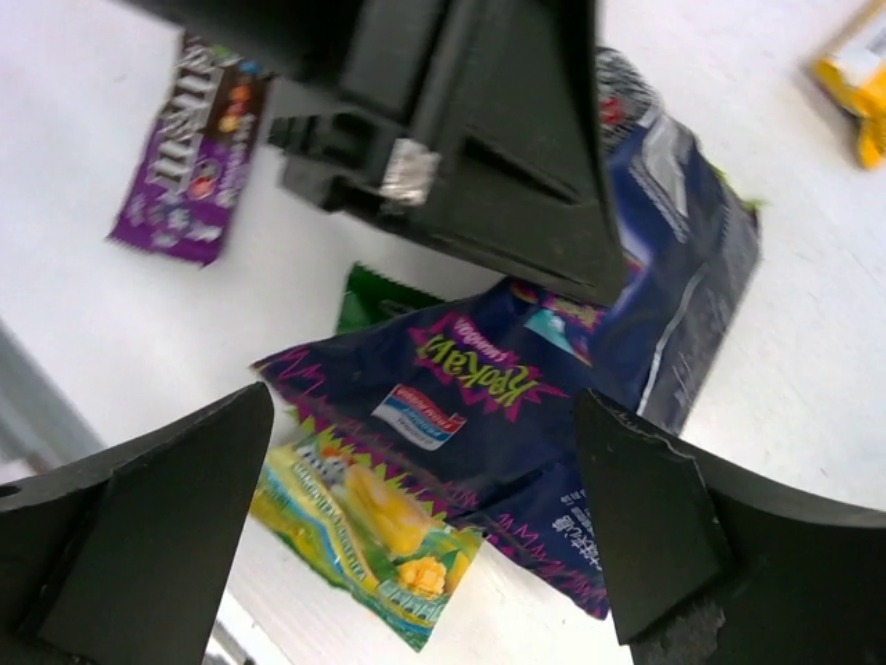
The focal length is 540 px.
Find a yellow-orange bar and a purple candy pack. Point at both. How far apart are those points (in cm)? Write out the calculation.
Yellow-orange bar: pixel (859, 83), depth ≈ 26.5 cm
Purple candy pack: pixel (188, 154), depth ≈ 27.7 cm
Offset across the image ≈ 33.7 cm
Depth offset = 27.7 - 26.5 = 1.2 cm
Straight-line distance = sqrt(offset across the image^2 + depth offset^2) = sqrt(33.7^2 + 1.2^2) = 33.7 cm
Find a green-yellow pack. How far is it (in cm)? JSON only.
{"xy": [375, 527], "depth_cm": 25.9}
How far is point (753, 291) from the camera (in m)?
0.290
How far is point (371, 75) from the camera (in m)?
0.081
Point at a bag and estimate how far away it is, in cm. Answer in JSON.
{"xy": [554, 402], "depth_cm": 17.2}
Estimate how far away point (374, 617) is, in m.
0.303
